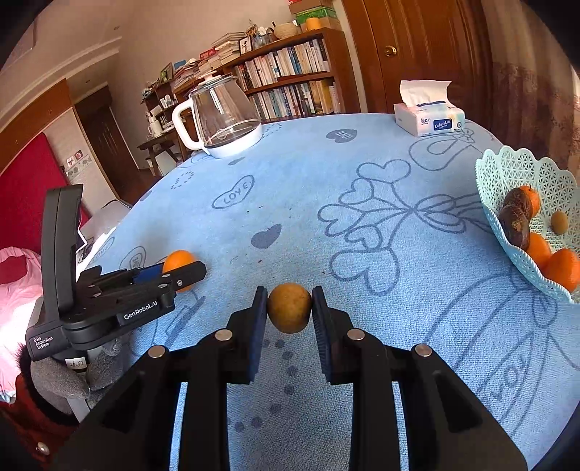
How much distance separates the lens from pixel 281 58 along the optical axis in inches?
40.92

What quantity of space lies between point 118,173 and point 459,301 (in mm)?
5453

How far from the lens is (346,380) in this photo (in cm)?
6.5

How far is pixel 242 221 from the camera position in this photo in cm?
27.8

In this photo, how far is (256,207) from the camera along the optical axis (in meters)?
0.29

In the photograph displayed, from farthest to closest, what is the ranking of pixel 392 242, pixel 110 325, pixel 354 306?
pixel 392 242 > pixel 354 306 > pixel 110 325

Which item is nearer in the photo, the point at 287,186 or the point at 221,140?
the point at 287,186

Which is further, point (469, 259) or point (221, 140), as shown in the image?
point (221, 140)

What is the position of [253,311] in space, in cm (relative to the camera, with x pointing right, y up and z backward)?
(-1.5, -3.3, -9.7)

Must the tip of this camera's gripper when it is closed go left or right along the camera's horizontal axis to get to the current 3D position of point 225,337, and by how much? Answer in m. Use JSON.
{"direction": "left", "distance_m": 0.025}

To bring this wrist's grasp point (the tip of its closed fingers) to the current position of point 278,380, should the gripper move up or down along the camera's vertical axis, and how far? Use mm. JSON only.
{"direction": "down", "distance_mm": 62}

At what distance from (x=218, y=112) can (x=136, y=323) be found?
47.1 centimetres

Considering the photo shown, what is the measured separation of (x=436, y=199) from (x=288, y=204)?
0.18 metres

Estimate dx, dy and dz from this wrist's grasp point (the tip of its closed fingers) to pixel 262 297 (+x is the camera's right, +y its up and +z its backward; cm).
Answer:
(-1.4, 0.6, 2.0)

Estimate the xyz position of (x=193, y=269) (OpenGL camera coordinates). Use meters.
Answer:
(-0.086, -0.029, -0.188)

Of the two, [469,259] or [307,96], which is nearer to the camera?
[469,259]

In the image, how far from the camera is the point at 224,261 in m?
0.23

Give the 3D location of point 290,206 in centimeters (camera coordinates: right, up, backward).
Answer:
(0.3, 3.8, -27.3)

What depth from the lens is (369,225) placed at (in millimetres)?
212

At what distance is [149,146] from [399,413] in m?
2.99

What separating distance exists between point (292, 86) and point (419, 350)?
4.812 ft

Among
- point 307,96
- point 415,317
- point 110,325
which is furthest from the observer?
point 307,96

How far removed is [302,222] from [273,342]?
134 millimetres

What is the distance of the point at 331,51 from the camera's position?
0.84m

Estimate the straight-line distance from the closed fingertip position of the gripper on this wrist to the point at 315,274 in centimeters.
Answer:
6.5

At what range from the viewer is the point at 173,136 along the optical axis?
1.91m

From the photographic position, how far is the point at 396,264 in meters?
0.17
